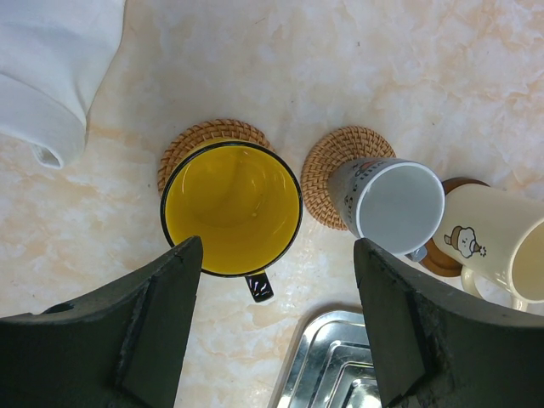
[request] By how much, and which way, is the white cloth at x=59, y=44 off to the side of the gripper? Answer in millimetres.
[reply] left: 153 mm
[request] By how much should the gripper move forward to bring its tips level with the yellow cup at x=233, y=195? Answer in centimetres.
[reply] approx. 11.1 cm
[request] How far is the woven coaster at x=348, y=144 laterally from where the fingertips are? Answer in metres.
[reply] right: 0.065 m
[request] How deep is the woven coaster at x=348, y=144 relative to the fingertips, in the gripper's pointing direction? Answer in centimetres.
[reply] approx. 16.0 cm
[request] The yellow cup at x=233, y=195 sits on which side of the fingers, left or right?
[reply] left
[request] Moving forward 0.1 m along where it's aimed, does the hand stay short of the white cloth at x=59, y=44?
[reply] yes
